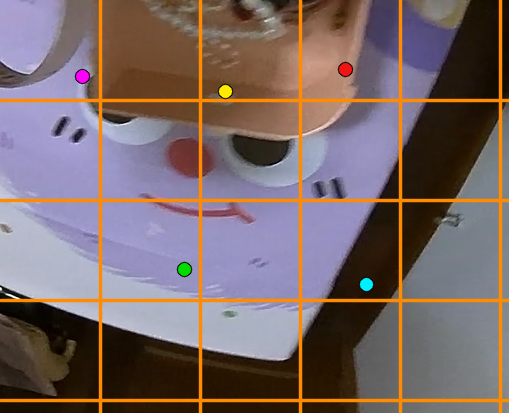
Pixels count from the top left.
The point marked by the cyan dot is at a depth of 1368 mm.
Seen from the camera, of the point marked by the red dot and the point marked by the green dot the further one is the point marked by the green dot.
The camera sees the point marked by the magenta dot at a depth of 266 mm.
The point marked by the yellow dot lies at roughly 245 mm from the camera.
